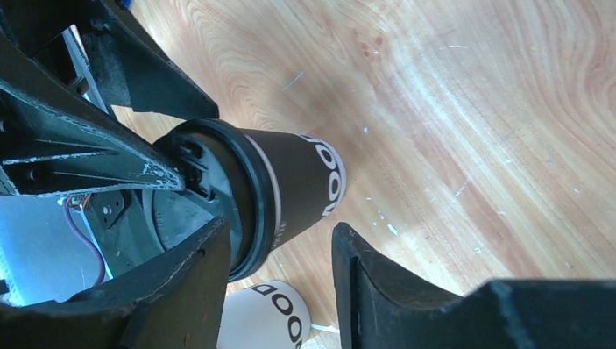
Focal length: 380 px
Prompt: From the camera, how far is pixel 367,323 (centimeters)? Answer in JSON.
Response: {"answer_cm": 6.9}

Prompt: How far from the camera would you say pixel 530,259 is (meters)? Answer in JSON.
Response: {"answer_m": 0.216}

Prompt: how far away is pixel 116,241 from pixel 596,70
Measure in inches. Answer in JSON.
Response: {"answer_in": 19.0}

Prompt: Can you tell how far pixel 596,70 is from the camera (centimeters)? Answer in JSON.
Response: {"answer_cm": 19.0}

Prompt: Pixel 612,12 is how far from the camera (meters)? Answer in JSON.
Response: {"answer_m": 0.185}

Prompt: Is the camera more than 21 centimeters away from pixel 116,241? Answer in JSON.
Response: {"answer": true}

